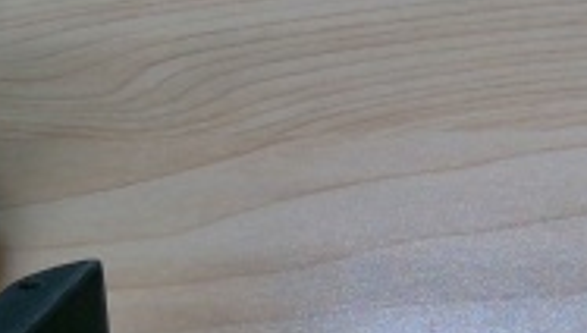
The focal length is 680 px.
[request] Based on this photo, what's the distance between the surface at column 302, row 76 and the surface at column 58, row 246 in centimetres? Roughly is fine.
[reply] 9 centimeters
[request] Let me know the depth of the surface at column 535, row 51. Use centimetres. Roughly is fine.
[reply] 20 centimeters
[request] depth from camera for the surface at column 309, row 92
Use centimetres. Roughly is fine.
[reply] 21 centimeters
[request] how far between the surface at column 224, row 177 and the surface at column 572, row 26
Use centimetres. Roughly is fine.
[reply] 11 centimeters
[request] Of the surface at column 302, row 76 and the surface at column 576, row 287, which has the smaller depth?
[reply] the surface at column 576, row 287
